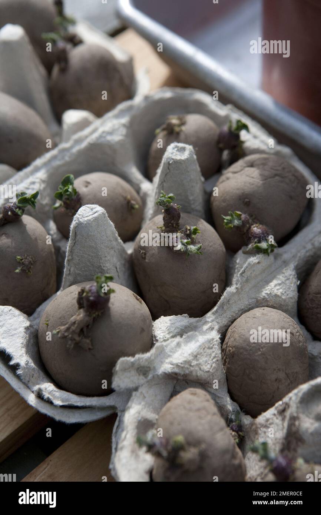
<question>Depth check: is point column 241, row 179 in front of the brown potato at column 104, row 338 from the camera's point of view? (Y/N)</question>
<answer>N</answer>
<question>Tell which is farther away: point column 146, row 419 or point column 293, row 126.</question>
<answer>It would be point column 293, row 126.</answer>
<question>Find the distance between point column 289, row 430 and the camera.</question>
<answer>28.2 cm or so.</answer>
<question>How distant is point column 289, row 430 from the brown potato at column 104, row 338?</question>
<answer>roughly 8.1 cm</answer>
